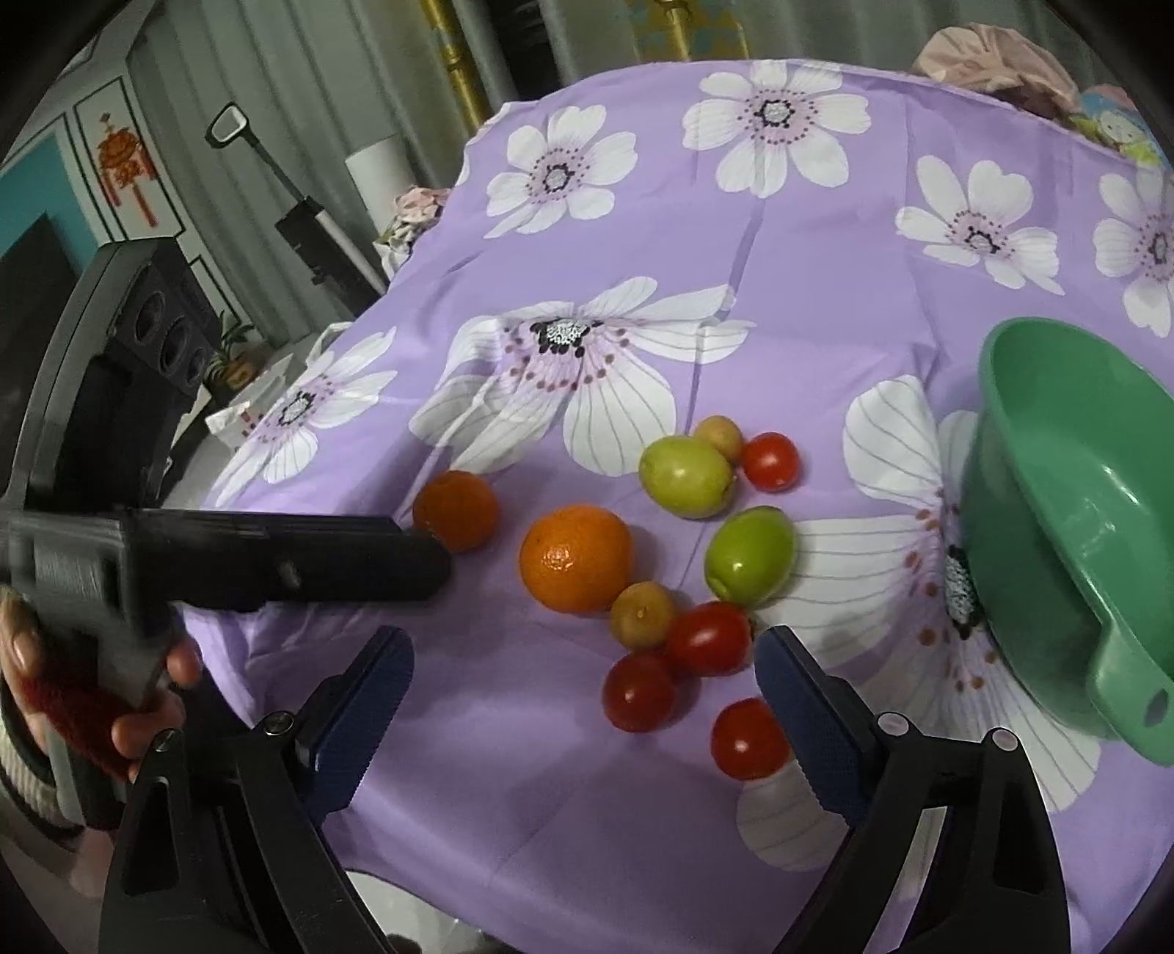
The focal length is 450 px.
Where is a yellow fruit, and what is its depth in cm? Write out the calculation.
Location: (642, 610)
Edge pixels: (618, 641), (668, 592)
Size in pixels = sqrt((668 - 618)^2 + (641 - 592)^2) = 70 px
Actual size: about 2.6 cm
Depth = focal length * actual size / size in pixels = 450 * 2.6 / 70 = 16.7 cm
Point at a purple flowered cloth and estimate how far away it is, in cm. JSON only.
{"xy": [797, 249], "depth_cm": 35.4}
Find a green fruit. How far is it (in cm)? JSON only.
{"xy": [752, 548], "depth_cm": 15.9}
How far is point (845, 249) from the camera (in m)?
0.337
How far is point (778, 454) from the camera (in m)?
0.192
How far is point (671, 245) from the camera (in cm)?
40.7
